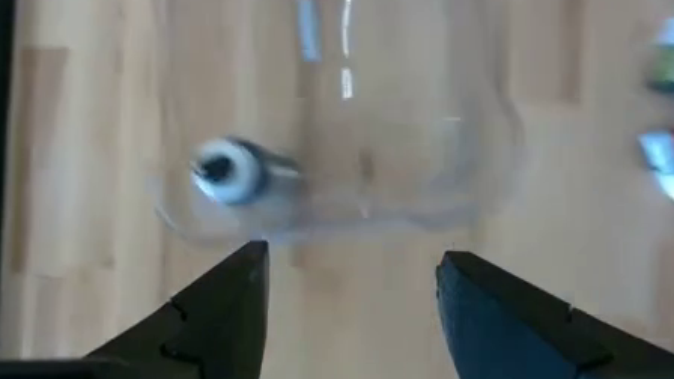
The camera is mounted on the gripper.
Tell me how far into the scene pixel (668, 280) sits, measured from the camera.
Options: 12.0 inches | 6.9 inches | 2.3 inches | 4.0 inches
12.0 inches
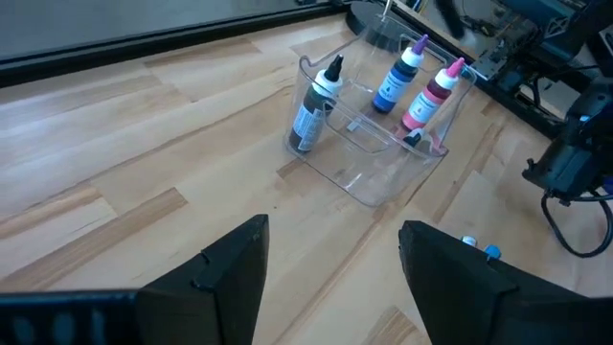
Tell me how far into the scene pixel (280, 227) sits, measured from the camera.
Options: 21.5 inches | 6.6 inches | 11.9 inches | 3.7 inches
11.9 inches
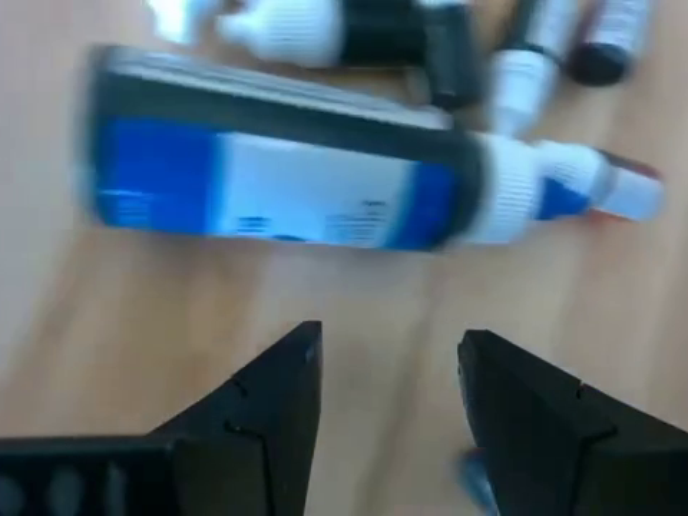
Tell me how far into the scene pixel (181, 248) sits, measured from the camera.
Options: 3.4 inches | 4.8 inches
4.8 inches
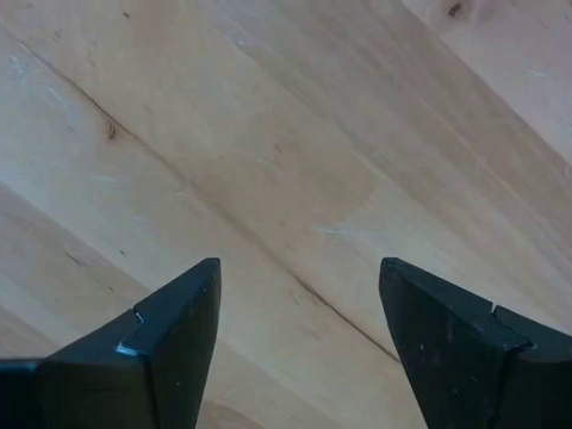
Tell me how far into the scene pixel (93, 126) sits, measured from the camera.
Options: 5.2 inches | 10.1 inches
5.2 inches
